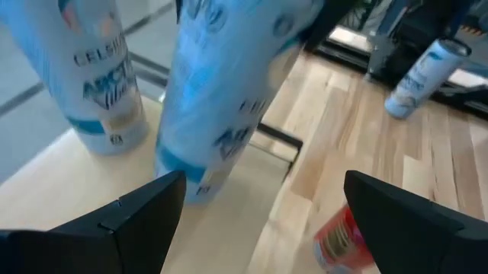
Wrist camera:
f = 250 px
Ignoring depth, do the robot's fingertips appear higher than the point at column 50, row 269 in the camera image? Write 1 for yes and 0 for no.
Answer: 1
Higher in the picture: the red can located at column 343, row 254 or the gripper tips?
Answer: the gripper tips
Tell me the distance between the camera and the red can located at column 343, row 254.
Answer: around 0.254 metres
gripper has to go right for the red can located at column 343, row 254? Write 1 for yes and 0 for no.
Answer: 1
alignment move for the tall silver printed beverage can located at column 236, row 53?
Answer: left: 0.013 metres; up: 0.054 metres
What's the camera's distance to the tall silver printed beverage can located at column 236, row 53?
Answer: around 0.093 metres
